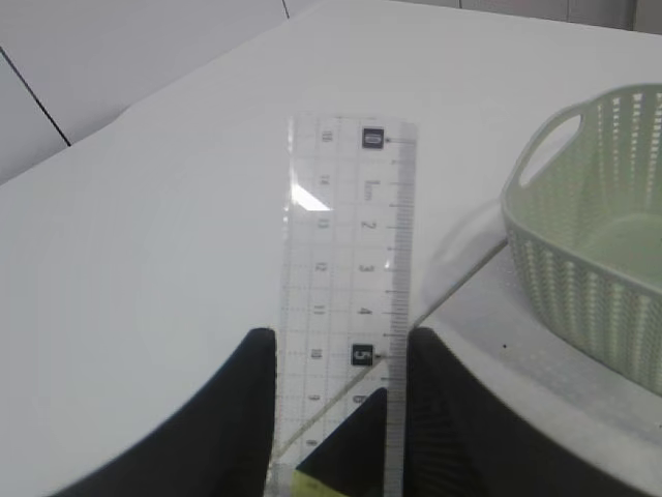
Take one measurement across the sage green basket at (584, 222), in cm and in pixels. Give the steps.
Physical size ≈ 14.5 cm
Edge pixels: (581, 104), (581, 350)
Apparent size = 350 - 104 = 246 px
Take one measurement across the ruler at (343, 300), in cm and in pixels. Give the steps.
Physical size ≈ 7.3 cm
Edge pixels: (337, 427), (354, 117)
Apparent size = √((354 - 337)² + (427 - 117)²) = 310 px
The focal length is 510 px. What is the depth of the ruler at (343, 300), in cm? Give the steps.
Depth = focal length × physical size / apparent size = 510 × 7.3 / 310 = 12.0 cm
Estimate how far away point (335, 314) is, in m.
0.12
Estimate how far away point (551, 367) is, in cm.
29.1
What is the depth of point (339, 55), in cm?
68.8
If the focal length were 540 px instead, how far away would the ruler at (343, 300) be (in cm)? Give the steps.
Depth = focal length × physical size / apparent size = 540 × 7.3 / 310 = 12.7 cm
